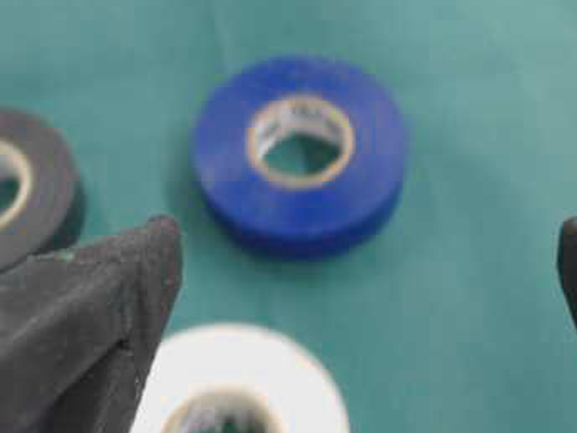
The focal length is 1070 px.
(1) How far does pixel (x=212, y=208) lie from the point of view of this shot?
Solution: Estimated at 37.6 cm.
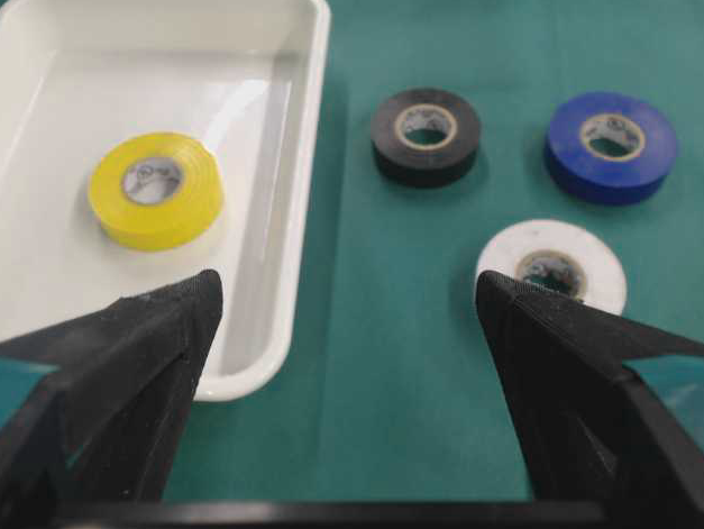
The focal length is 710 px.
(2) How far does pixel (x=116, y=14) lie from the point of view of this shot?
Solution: Estimated at 49.0 cm.
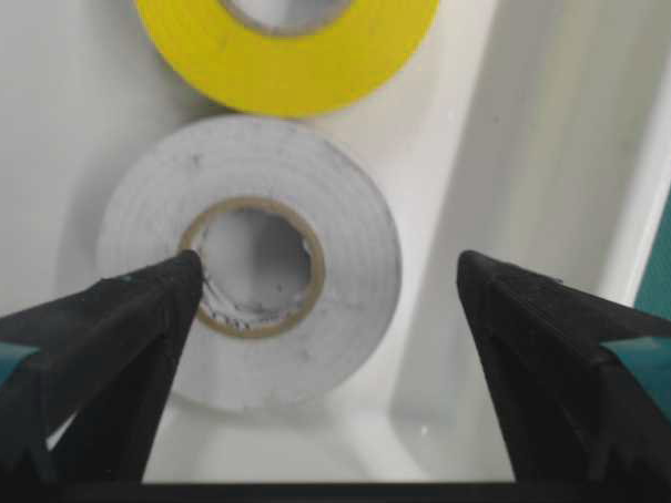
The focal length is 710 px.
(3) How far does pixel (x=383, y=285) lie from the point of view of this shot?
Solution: Estimated at 17.4 cm.
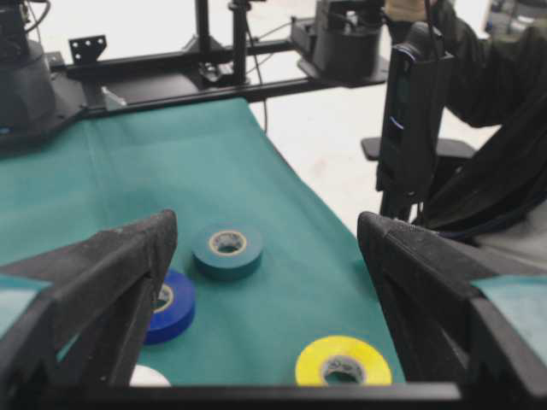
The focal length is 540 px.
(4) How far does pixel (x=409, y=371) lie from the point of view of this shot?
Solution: Estimated at 12.9 cm.
